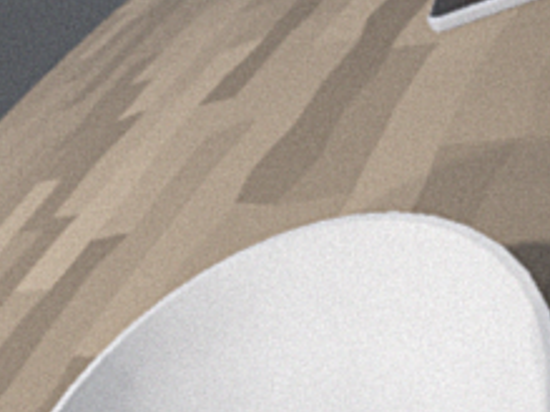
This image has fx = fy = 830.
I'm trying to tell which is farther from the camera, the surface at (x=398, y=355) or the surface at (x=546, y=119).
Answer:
the surface at (x=546, y=119)
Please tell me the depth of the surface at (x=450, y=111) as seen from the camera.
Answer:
33.0 cm
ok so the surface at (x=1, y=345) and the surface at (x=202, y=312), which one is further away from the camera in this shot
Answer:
the surface at (x=1, y=345)
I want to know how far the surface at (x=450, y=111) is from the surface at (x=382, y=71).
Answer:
7.5 cm
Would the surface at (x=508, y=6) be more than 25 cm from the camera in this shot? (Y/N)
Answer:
Y
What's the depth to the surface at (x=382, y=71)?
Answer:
39.7 cm
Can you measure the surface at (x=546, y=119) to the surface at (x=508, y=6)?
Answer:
10.8 cm
